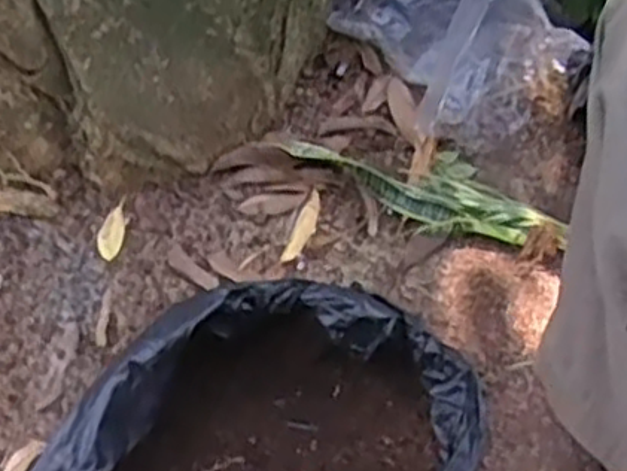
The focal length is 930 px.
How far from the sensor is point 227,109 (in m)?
0.84

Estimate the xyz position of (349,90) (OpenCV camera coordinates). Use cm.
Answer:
(3.7, -14.5, 93.6)

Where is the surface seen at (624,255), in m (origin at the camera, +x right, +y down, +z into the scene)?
(0.141, 0.009, 0.415)

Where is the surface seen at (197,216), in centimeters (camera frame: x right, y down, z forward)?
(-10.9, -1.7, 88.9)

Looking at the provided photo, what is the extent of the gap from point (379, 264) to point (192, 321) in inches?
8.63

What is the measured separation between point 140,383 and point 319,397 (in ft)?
0.56

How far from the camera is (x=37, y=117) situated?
834 millimetres

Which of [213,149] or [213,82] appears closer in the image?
[213,82]

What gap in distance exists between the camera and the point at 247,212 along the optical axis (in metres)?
0.90

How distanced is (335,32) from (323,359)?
0.34m

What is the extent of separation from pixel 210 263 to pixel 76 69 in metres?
0.22

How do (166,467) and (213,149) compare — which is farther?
(213,149)

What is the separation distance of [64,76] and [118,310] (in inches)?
8.36

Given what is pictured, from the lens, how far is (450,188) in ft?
2.87

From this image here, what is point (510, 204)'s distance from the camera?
877mm

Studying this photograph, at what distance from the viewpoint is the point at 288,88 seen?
2.963ft

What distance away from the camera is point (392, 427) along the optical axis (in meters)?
0.78

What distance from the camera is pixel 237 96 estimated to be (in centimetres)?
83.7

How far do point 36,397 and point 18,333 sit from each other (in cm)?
6.6

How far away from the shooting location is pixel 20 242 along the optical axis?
882 mm
